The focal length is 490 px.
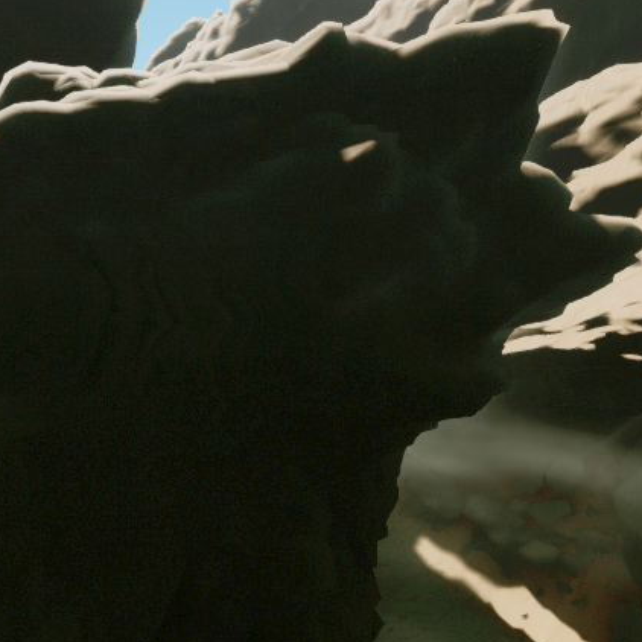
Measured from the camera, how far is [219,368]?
856 centimetres

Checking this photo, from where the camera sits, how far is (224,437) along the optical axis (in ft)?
28.3

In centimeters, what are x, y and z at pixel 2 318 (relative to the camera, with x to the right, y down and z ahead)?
(-618, -5, 894)

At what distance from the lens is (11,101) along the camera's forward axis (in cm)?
942

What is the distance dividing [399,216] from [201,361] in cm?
420

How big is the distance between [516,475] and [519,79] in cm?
2360

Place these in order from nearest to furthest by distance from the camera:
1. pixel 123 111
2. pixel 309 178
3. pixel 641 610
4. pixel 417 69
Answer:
pixel 309 178 < pixel 123 111 < pixel 417 69 < pixel 641 610

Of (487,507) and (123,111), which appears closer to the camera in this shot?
(123,111)

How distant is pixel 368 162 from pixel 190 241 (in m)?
3.41

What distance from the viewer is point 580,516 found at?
2297cm

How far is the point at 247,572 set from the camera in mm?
7985

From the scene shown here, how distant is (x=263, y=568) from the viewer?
8.04 metres

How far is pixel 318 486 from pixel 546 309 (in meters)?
6.62

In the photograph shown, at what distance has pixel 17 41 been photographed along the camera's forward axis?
103 feet

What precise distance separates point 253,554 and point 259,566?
23cm

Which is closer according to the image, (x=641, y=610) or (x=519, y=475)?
(x=641, y=610)

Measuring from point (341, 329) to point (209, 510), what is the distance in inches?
153

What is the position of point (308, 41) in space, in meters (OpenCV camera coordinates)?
(-0.27, -5.04, 8.93)

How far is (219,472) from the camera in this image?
8472mm

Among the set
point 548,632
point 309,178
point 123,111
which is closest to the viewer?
point 309,178

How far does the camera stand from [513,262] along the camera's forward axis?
9.66m

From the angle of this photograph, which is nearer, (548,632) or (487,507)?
(548,632)

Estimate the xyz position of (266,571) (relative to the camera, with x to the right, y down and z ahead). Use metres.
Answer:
(-0.93, 4.20, 8.03)
